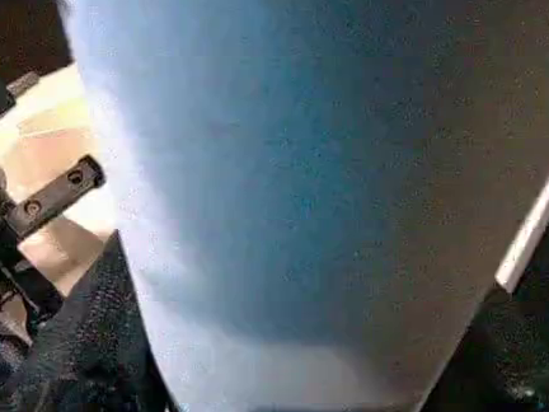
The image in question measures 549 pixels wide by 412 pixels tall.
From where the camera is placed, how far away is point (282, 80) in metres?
0.039

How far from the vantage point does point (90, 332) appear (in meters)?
0.074

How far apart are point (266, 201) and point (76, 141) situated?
282 millimetres

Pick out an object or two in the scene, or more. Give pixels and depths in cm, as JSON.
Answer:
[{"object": "held leg", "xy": [278, 129], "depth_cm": 4.2}]

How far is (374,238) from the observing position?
4.9cm

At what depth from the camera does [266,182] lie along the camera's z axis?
4.6cm

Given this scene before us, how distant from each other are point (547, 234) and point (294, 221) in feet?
0.828

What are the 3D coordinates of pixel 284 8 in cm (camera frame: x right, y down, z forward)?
(0.1, -1.4, 3.6)

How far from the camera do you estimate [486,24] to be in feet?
0.122

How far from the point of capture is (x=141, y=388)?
7.4 centimetres

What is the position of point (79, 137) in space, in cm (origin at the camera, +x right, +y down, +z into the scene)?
(-11.9, -4.2, 29.9)

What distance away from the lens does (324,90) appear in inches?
1.55

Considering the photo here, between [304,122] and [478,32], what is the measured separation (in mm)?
14

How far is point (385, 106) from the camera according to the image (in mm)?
40
